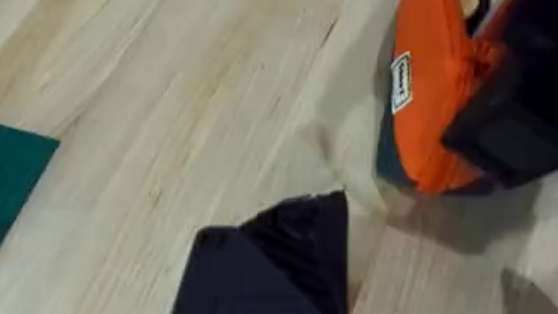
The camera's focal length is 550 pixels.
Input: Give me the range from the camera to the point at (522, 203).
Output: Approx. 34.0cm
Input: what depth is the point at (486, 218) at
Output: Approx. 33.8cm
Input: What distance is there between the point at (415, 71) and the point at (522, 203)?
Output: Approx. 11.3cm
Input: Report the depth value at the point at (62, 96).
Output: Approx. 42.0cm
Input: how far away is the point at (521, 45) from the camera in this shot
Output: Approx. 20.7cm
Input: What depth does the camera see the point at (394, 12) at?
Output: Approx. 42.0cm
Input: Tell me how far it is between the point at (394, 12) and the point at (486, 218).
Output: Approx. 17.8cm
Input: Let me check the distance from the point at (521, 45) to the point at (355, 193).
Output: Approx. 17.1cm
